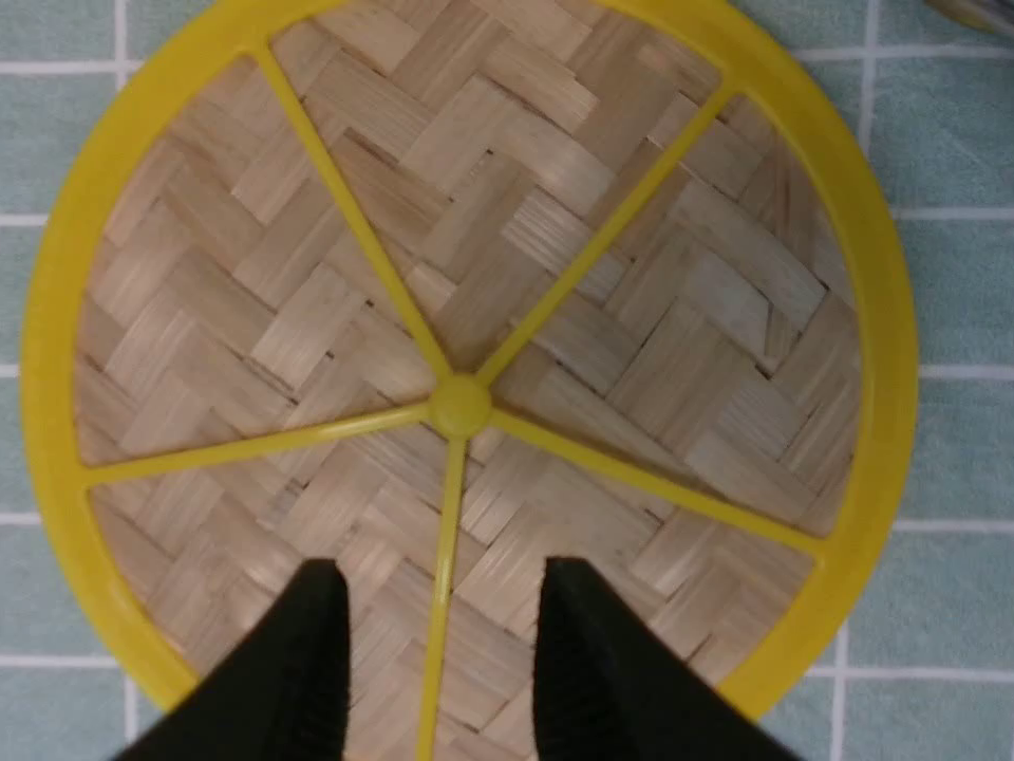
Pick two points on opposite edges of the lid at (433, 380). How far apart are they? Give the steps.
Actual size ≈ 21.5 cm
Edge pixels: (21, 380), (917, 380)
Apparent size = 917 - 21 = 896 px
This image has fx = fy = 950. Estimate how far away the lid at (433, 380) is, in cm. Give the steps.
Distance = focal length · actual size / apparent size = 950 · 21.5 / 896 = 22.8 cm
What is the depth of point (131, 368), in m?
0.228
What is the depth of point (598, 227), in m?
0.216
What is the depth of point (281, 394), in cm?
22.0
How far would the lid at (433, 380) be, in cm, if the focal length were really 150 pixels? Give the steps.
Distance = focal length · actual size / apparent size = 150 · 21.5 / 896 = 3.6 cm
